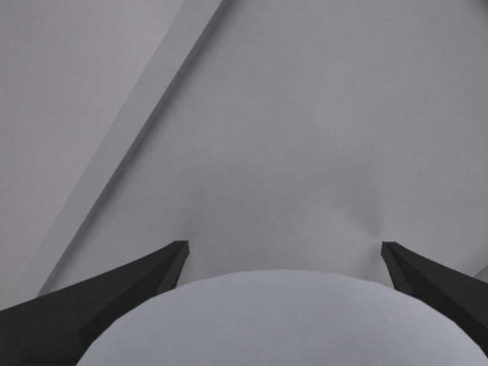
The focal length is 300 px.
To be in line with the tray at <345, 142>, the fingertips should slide 0.02 m to the right.
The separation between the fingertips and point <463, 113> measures 0.07 m.
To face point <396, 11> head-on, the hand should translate 0.03 m to the right and 0.08 m up.
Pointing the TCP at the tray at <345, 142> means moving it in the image up.
